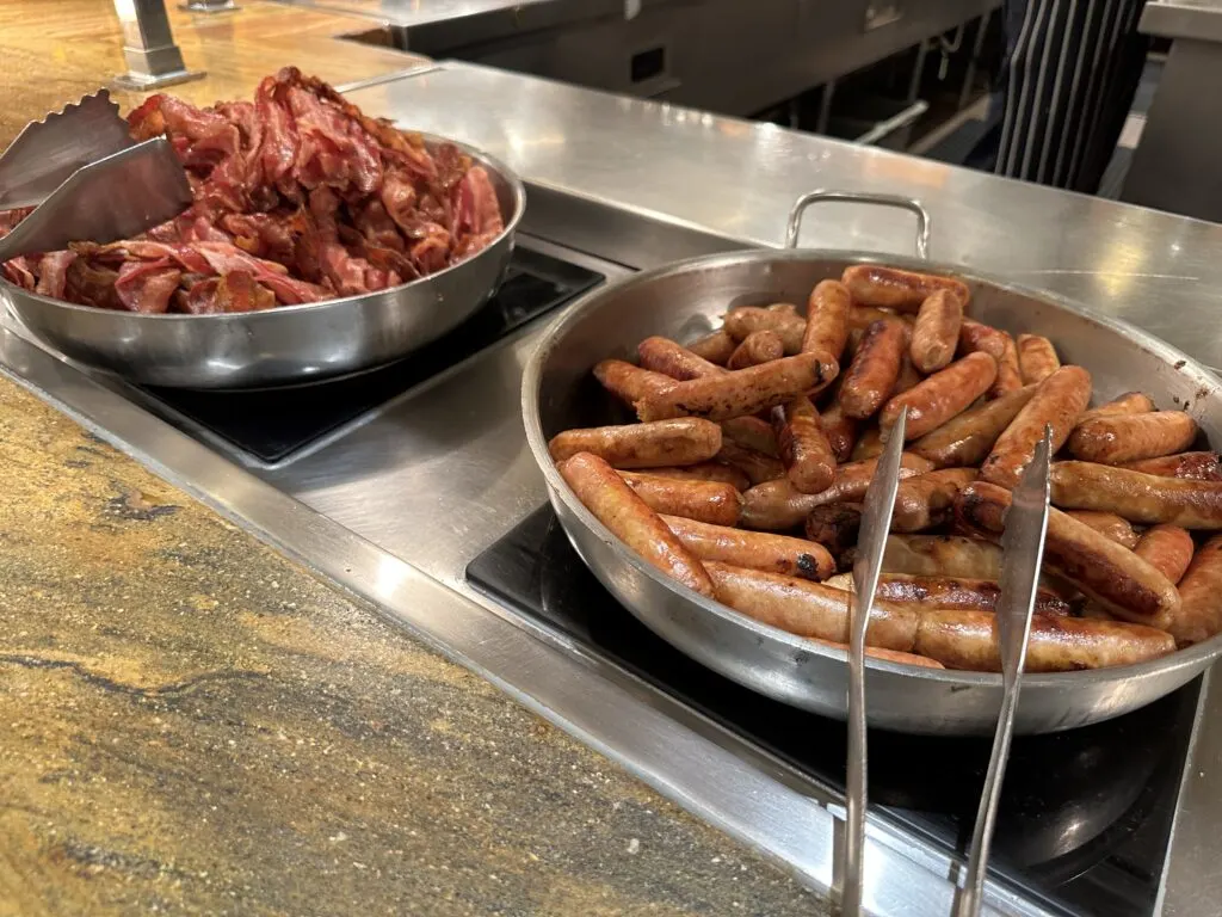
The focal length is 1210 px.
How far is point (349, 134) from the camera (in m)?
0.872
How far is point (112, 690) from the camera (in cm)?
59.3
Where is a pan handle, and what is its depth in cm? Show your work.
Location: (859, 199)
Endpoints: (790, 210), (927, 215)
Size in the image = sqrt((927 - 790)**2 + (215 - 210)**2) = 137 px
Real size ~ 9.5 cm
Depth = focal length * real size / size in the image = 1210 * 9.5 / 137 = 83.9 cm
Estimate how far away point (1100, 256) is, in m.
0.927
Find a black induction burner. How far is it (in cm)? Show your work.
Location: (369, 391)
Endpoints: (190, 426), (600, 276)
Size in the image = sqrt((600 - 190)**2 + (426 - 276)**2) = 437 px
Real size ~ 29.2 cm
Depth = focal length * real size / size in the image = 1210 * 29.2 / 437 = 80.9 cm
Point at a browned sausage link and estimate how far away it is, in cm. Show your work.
Location: (1042, 644)
Endpoints: (918, 639), (1174, 648)
Size in the image = sqrt((1174 - 918)**2 + (648 - 639)**2) = 256 px
Real size ~ 11.9 cm
Depth = focal length * real size / size in the image = 1210 * 11.9 / 256 = 56.2 cm
